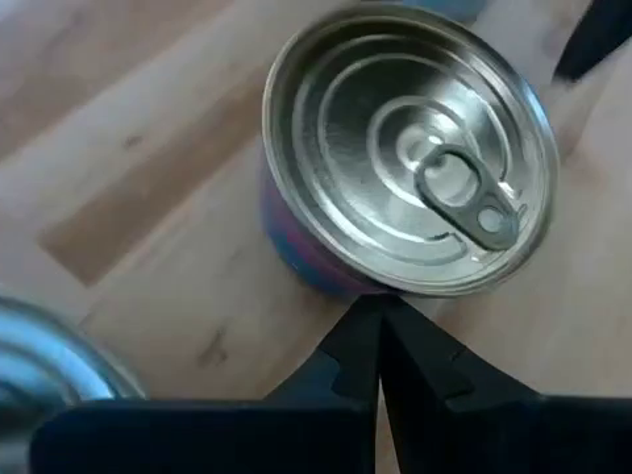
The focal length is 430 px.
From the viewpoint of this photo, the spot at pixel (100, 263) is 13 cm away.
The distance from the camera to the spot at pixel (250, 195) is 14 cm.
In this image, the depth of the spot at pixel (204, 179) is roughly 14 cm.
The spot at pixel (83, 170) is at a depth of 13 cm.
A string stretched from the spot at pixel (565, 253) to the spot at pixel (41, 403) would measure 18 cm.
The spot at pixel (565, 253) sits 16 cm from the camera.
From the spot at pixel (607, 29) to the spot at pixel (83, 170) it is 16 cm.
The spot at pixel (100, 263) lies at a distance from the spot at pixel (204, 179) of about 4 cm.
